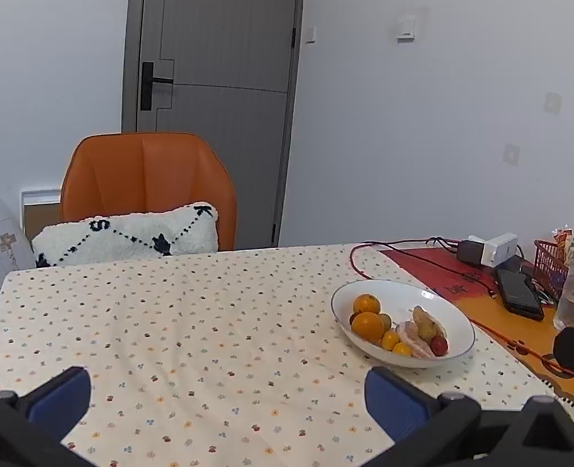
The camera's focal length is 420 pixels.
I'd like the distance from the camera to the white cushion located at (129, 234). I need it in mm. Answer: approx. 938 millimeters
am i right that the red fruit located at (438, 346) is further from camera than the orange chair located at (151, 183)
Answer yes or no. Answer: no
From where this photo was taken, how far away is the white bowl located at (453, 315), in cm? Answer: approx. 56.9 centimeters
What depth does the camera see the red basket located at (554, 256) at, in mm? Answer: approx. 781 millimeters
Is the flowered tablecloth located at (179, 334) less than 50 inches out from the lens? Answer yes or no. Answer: yes
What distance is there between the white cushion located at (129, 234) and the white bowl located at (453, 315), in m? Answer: approx. 0.731 meters
